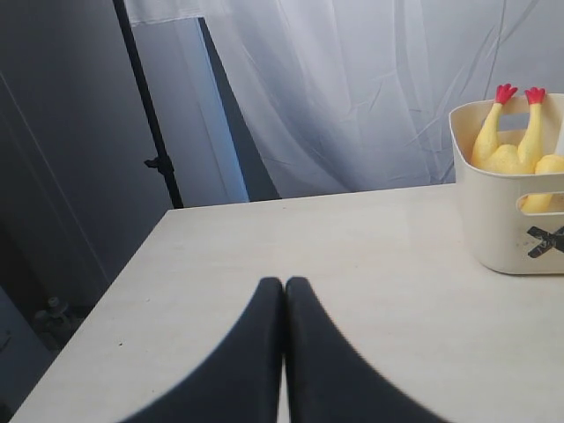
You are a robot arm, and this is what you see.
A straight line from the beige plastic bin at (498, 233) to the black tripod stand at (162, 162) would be 66.6cm long.
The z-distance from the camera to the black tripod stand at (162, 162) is 92.6cm.
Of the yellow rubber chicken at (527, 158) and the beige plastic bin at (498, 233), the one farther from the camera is the yellow rubber chicken.
